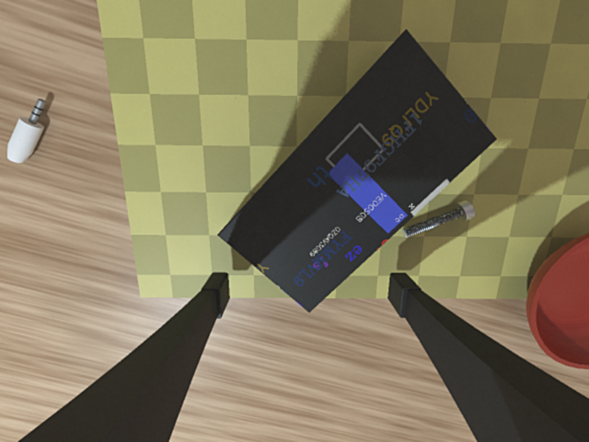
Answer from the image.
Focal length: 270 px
* **the plug at (26, 134) depth (from camera):** 14 cm
* **the box at (359, 175) z-depth:** 13 cm
* **which farther the spot at pixel (52, 262) or the spot at pixel (306, 17):** the spot at pixel (52, 262)
